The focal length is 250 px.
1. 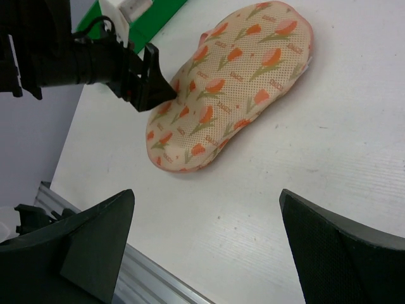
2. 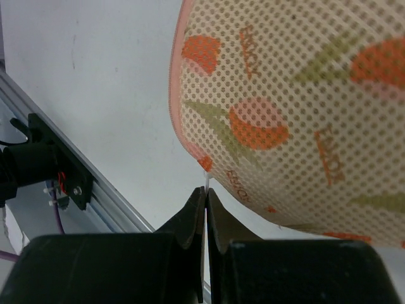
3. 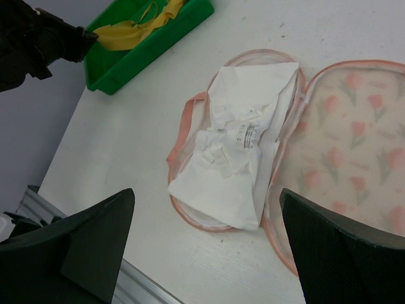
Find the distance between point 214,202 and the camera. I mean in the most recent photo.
39.6 cm

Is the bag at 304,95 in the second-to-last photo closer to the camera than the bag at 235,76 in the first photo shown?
Yes

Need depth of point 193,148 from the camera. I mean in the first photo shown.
36.5 cm

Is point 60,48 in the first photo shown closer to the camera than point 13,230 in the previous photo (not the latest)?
Yes

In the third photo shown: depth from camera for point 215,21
55.0 cm

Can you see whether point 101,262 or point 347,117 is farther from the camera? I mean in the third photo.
Point 347,117

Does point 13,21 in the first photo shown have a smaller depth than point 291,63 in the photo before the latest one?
No

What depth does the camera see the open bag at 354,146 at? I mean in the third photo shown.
34.0 cm

